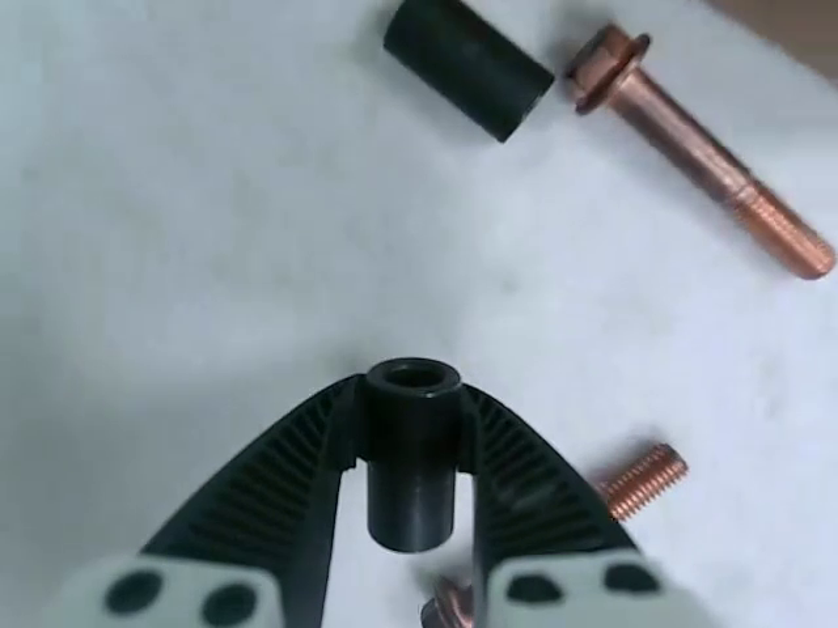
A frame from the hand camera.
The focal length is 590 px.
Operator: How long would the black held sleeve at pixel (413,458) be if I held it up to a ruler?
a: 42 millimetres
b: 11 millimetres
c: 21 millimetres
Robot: a: 42 millimetres
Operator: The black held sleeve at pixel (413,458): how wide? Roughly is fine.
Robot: 22 millimetres
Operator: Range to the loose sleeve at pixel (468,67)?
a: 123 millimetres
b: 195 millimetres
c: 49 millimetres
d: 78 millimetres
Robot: a: 123 millimetres
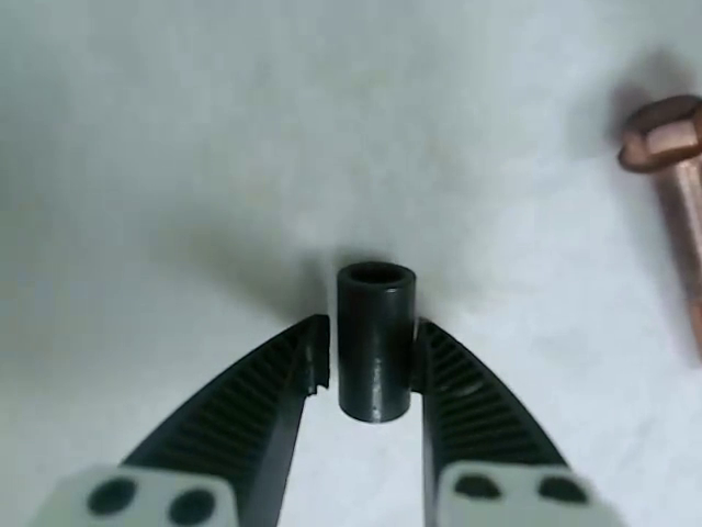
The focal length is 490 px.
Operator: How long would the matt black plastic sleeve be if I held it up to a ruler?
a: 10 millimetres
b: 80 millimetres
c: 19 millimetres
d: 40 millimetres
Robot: d: 40 millimetres
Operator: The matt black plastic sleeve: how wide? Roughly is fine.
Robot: 18 millimetres
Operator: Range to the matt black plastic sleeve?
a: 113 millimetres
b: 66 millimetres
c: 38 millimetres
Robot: a: 113 millimetres
